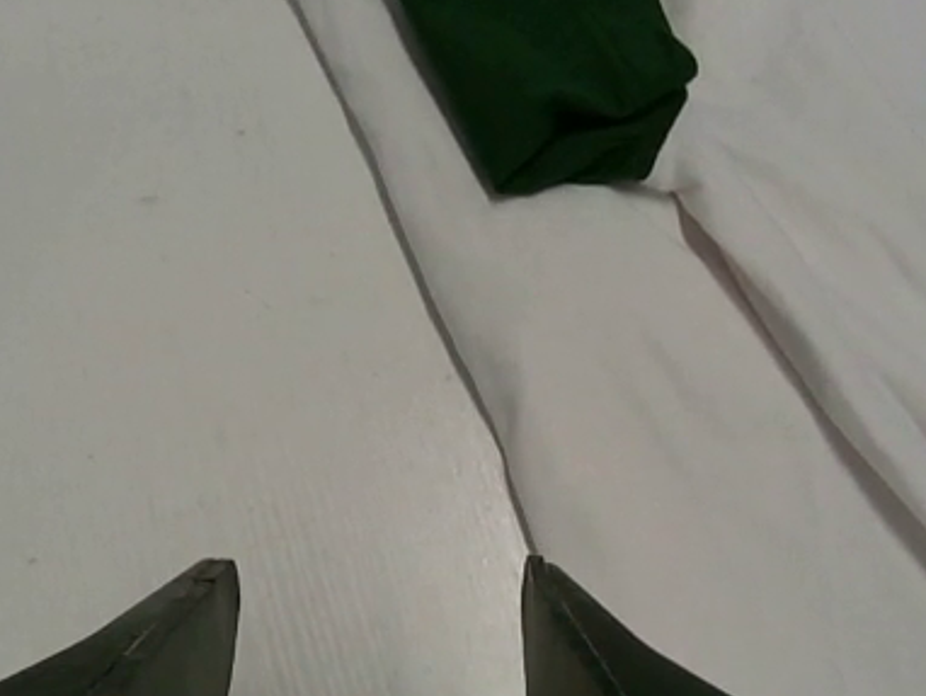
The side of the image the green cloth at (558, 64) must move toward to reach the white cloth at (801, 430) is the right.
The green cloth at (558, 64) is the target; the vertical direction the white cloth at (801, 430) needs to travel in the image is up.
